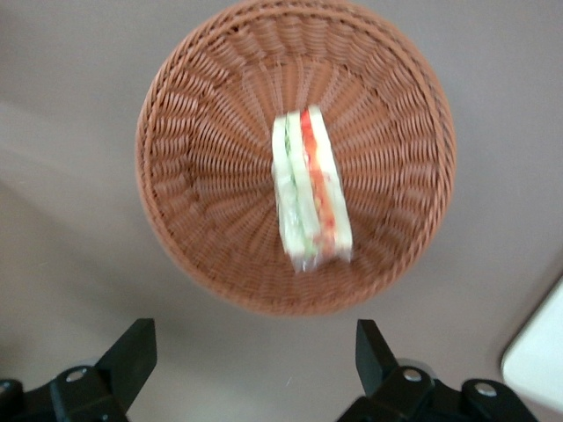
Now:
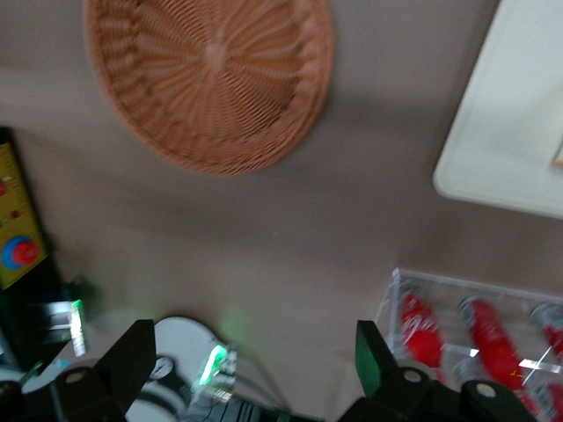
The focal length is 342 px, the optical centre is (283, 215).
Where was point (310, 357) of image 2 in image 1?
out of view
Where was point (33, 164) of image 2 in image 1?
out of view
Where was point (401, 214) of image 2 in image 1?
hidden
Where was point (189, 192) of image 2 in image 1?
[193, 309]
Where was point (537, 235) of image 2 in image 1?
out of view
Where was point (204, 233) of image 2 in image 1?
[193, 361]
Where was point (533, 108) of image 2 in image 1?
out of view
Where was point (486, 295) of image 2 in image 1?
out of view
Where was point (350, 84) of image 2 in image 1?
[436, 240]
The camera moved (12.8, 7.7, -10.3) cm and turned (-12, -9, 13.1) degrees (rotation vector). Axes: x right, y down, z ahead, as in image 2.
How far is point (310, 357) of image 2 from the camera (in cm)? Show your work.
In image 1: out of view, so can't triangulate
Depth by eye ≈ 70.2 cm
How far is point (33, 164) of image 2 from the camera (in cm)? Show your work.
In image 1: out of view, so can't triangulate
Depth by eye ≈ 57.3 cm
